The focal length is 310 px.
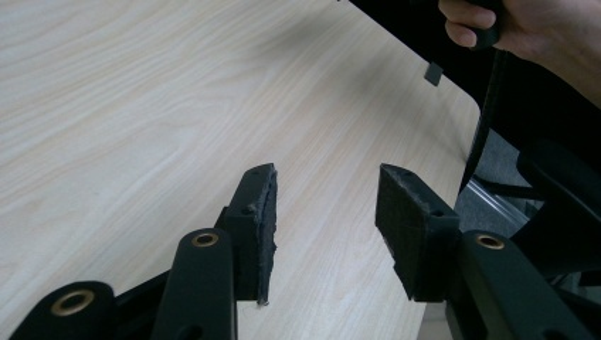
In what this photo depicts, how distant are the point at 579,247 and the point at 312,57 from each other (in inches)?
14.40

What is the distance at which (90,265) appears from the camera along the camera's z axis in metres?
0.18

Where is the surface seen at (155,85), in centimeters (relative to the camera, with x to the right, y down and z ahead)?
(-11.8, -6.9, 24.9)

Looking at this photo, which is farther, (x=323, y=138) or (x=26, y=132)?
(x=323, y=138)

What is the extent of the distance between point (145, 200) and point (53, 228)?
51mm

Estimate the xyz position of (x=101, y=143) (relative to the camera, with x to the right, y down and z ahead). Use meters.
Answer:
(-0.138, -0.018, 0.211)

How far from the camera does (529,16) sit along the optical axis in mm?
235

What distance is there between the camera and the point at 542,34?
0.802ft

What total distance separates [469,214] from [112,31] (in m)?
1.31

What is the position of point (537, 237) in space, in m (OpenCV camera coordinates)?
(0.291, 0.083, 0.374)

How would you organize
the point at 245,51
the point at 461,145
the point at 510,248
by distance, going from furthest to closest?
the point at 461,145
the point at 245,51
the point at 510,248

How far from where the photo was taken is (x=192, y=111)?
250mm

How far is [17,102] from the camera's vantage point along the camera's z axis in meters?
0.20

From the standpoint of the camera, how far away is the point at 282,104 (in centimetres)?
29.1

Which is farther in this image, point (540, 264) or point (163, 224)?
point (540, 264)

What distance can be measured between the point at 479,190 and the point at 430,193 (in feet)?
4.58

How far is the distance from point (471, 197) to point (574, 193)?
105.1 centimetres

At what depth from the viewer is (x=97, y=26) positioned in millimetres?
255

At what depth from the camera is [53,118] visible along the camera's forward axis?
0.681ft

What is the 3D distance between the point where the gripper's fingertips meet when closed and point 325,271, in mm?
132

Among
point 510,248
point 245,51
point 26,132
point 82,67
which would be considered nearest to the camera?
point 510,248

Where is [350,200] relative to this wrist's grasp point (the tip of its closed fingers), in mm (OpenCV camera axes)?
(34, 19, 153)

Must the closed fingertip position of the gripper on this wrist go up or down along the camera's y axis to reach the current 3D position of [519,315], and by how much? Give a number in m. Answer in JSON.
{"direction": "down", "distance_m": 0.016}

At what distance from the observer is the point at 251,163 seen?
0.813ft

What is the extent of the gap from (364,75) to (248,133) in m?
0.17

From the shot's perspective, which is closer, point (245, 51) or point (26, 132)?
point (26, 132)

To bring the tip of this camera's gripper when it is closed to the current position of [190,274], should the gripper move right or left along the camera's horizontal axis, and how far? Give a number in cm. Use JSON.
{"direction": "left", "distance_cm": 3.1}
